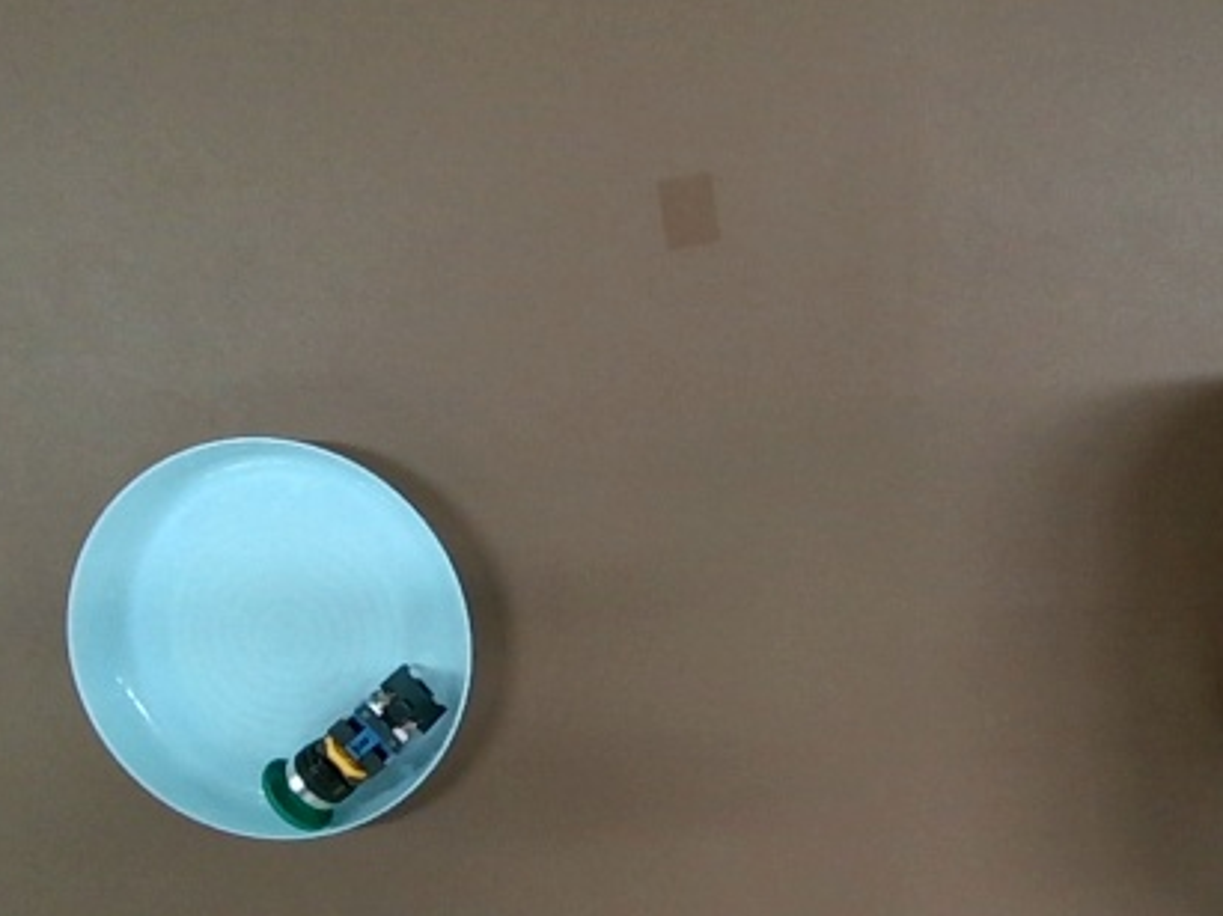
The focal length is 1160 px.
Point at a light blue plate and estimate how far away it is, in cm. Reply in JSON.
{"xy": [257, 581], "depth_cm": 53.4}
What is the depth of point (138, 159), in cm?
51.0
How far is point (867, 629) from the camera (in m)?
0.52
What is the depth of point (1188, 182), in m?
0.49
